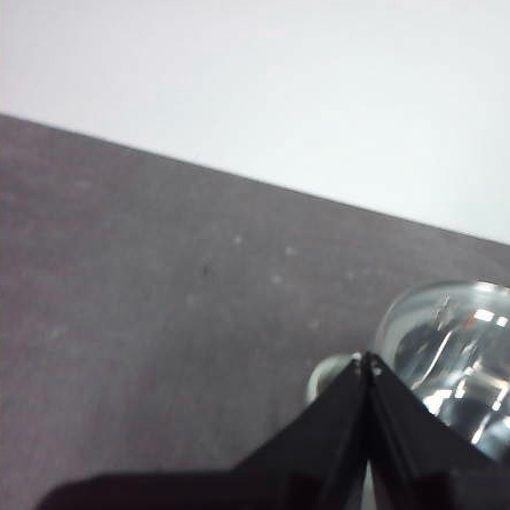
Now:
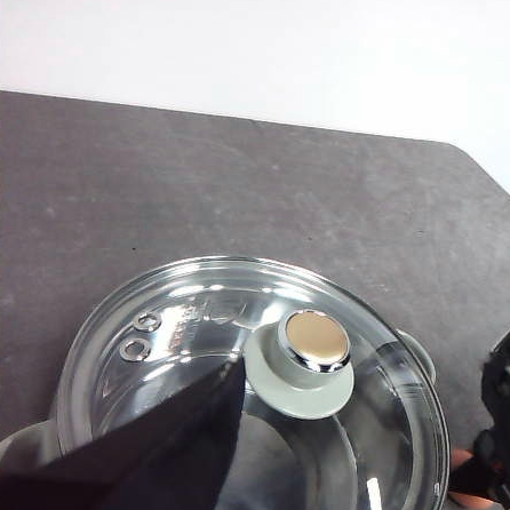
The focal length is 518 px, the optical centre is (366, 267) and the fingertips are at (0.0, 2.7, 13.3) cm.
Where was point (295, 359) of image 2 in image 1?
out of view
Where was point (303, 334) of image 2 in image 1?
out of view
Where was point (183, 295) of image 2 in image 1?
[475, 319]
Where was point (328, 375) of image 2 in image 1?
out of view
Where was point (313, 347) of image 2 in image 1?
out of view
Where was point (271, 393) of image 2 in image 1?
out of view
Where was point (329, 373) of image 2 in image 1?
out of view
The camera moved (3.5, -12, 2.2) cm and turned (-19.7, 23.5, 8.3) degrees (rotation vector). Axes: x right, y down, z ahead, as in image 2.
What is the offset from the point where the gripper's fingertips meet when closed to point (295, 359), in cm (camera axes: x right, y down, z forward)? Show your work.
In image 1: out of view, so can't triangulate
Depth by eye ~ 28.1 cm
Right of the camera = (x - centre x) * depth / focal length = (295 - 366) * 28.1 / 518 = -3.9 cm
Down from the camera = (y - centre y) * depth / focal length = (359 - 267) * 28.1 / 518 = 5.0 cm
From the fingertips = (right, down, depth) - fingertips = (-3.9, 5.0, 28.1) - (0.0, 2.7, 13.3) = (-3.9, 2.3, 14.8) cm
Between the fingers? no
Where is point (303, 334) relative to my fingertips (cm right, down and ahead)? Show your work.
In image 1: out of view, so can't triangulate
Depth by eye ~ 29.3 cm
Right of the camera = (x - centre x) * depth / focal length = (303 - 366) * 29.3 / 518 = -3.6 cm
Down from the camera = (y - centre y) * depth / focal length = (334 - 267) * 29.3 / 518 = 3.8 cm
From the fingertips = (right, down, depth) - fingertips = (-3.6, 3.8, 29.3) - (0.0, 2.7, 13.3) = (-3.6, 1.1, 16.0) cm
Between the fingers? no
